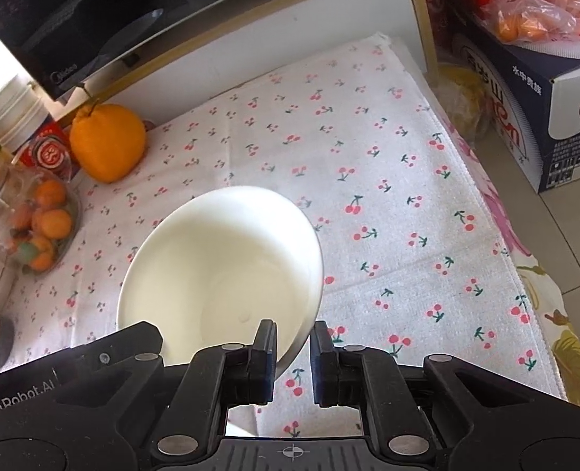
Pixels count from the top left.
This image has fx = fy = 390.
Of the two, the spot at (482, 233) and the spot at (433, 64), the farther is the spot at (433, 64).
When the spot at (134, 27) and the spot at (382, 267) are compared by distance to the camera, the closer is the spot at (382, 267).
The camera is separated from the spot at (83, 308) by 363 mm.
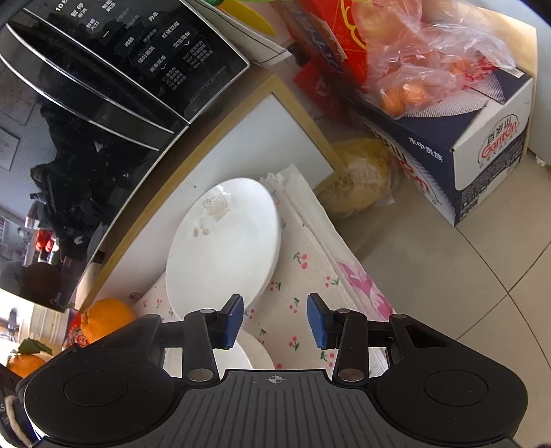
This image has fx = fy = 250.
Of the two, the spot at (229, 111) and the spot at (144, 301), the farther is the spot at (144, 301).
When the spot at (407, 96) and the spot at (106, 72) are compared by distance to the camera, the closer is the spot at (106, 72).
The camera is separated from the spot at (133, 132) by 183 mm.
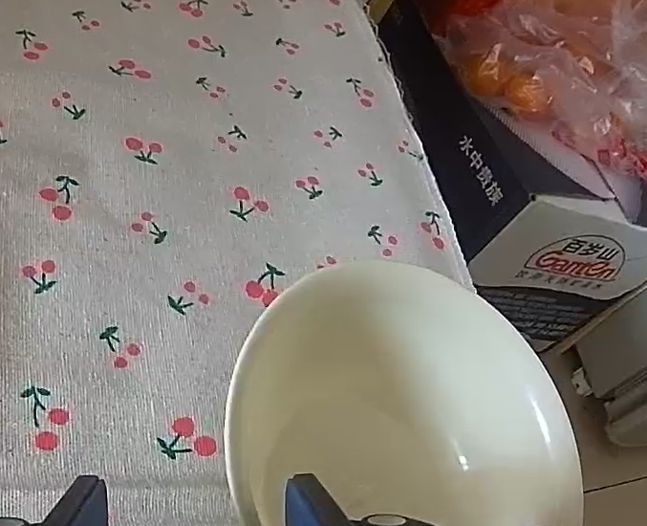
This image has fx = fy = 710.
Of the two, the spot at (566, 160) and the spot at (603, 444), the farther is the spot at (603, 444).
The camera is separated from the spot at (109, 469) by 182 mm.
